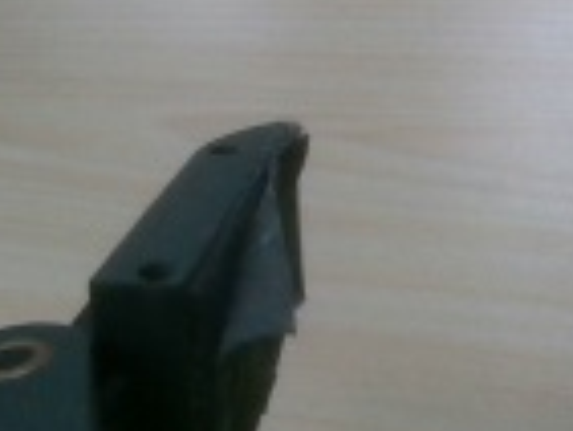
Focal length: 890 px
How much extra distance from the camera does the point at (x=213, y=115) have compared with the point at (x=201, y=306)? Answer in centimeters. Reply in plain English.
Taking the point at (x=201, y=306) as the reference, the point at (x=213, y=115) is farther away by 18.6 cm.

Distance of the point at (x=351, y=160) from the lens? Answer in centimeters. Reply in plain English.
The estimated depth of the point at (x=351, y=160) from the camera is 22.7 cm.

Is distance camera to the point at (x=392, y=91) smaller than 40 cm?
yes

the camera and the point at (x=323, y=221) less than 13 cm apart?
no

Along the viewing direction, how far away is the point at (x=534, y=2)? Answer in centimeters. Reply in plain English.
In camera coordinates, the point at (x=534, y=2) has a depth of 27.0 cm.

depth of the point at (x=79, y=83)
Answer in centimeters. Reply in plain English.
From where the picture was taken, the point at (x=79, y=83) is about 28.5 cm away.

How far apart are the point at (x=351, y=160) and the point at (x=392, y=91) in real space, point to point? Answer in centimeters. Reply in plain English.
The Euclidean distance from the point at (x=351, y=160) to the point at (x=392, y=91) measures 3.3 cm.

